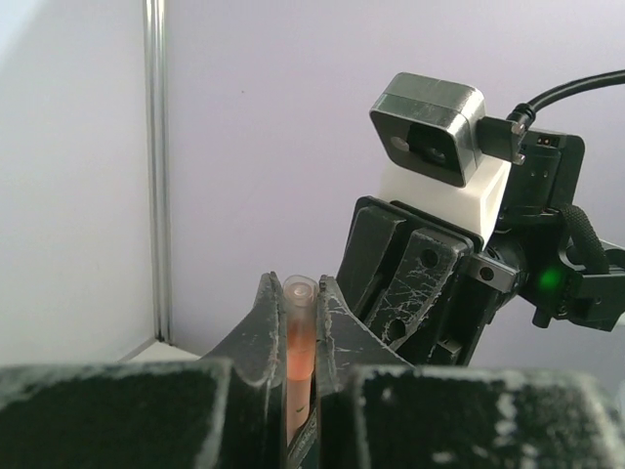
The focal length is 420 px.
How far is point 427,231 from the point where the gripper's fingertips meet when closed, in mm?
59

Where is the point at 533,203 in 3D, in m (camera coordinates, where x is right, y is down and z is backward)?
(0.115, -0.016, -0.218)

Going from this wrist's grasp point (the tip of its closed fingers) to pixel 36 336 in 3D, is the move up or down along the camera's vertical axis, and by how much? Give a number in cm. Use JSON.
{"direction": "down", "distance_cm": 15.1}

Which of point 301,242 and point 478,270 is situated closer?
point 478,270

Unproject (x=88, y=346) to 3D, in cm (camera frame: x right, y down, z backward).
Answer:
(-43.0, 21.4, -79.6)

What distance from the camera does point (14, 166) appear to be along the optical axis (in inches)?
23.51

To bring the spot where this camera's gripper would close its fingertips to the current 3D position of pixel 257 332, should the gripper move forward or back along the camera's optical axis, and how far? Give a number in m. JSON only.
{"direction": "back", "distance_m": 0.056}

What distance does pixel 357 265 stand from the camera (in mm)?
186

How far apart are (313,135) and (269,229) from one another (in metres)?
0.212

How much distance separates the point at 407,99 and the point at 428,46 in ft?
1.777

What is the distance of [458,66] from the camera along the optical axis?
62.9 centimetres

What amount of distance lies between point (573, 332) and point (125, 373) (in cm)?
79.1

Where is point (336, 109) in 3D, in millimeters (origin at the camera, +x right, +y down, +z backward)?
(41, -214, -722)

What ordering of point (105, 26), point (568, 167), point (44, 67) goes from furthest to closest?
point (105, 26) > point (44, 67) > point (568, 167)

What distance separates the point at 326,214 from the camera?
2.583ft

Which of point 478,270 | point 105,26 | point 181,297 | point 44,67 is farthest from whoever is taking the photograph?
point 181,297

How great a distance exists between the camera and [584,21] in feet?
1.822

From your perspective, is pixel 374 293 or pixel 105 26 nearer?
pixel 374 293

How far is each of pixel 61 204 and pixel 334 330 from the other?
2.358ft

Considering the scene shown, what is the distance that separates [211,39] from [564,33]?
577 millimetres

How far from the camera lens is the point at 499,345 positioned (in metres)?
0.730

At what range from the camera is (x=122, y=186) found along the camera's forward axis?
0.788 meters

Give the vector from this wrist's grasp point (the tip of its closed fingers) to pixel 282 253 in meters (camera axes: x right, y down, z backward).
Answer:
(-0.058, 0.020, -0.701)

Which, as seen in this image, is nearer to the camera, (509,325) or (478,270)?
(478,270)

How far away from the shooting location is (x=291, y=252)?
84.1cm

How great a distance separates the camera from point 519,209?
219mm

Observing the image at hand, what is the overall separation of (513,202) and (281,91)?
606 mm
